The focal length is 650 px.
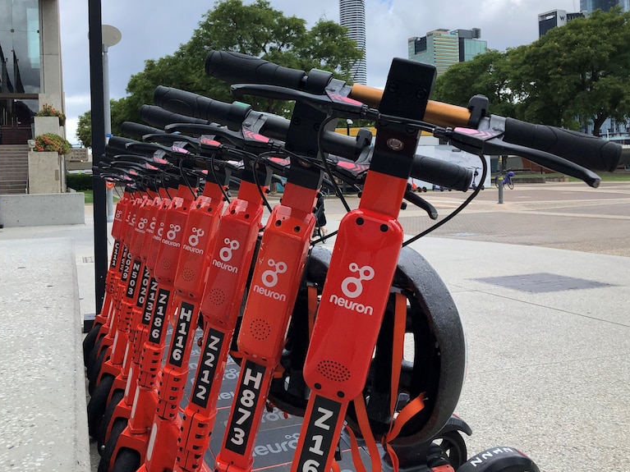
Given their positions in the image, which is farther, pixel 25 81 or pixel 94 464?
pixel 25 81

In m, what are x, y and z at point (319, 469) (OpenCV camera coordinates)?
(0.01, 0.58, 1.62)

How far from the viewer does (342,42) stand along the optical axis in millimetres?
29721

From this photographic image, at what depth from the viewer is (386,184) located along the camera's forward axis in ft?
4.85

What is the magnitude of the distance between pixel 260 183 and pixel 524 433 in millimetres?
2050

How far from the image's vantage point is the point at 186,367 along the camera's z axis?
94.4 inches

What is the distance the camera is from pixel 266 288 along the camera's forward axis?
1743mm

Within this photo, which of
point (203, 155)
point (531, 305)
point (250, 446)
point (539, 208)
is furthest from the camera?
point (539, 208)

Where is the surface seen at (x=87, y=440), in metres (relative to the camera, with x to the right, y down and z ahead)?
(-0.60, 0.53, 1.69)

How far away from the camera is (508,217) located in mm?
18239

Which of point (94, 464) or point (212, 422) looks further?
point (94, 464)

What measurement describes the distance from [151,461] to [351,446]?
0.82 meters

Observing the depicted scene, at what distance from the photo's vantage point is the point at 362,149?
176 cm

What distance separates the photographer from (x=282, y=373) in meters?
2.00

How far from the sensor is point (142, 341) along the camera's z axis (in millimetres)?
2991

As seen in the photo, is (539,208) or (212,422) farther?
(539,208)

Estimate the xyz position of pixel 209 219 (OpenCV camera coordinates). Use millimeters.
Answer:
(-382, -59, 2330)

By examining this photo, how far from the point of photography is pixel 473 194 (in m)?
1.54

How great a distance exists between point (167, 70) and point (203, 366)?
29.8 metres

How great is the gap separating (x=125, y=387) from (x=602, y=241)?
10.6 m

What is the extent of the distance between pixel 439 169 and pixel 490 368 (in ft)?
9.96

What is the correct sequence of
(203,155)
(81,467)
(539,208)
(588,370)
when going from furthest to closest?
(539,208) > (588,370) > (203,155) > (81,467)

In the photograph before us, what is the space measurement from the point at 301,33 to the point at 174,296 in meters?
28.2
